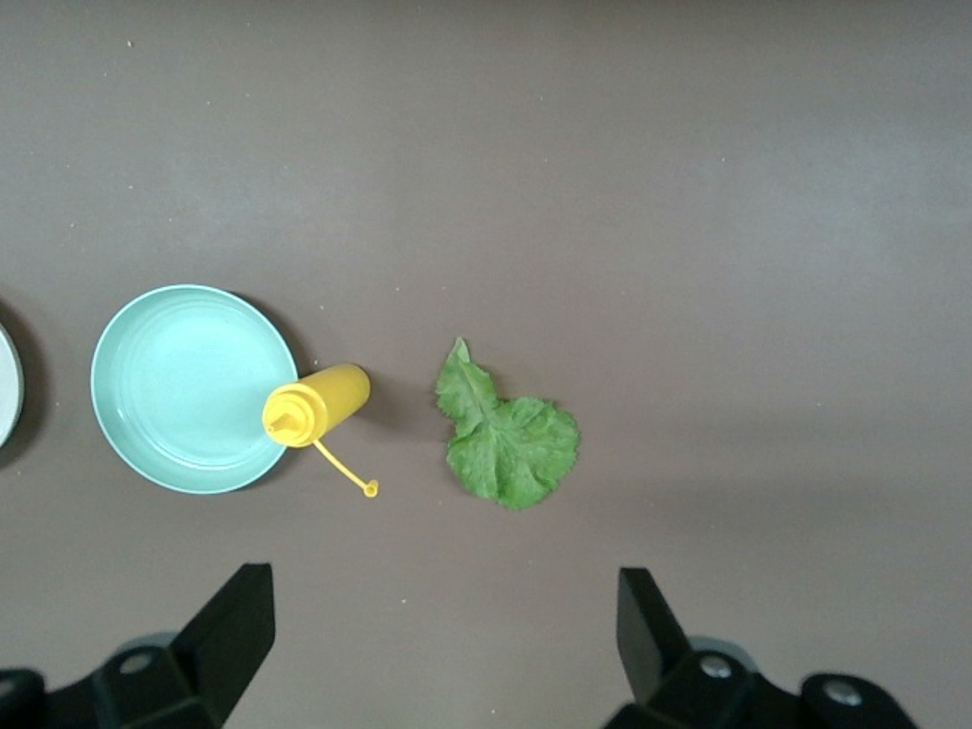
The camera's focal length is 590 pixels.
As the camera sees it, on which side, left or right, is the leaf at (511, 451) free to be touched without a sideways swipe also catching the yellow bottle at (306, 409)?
Right.

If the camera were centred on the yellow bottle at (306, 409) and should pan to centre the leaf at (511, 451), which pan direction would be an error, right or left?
Left.

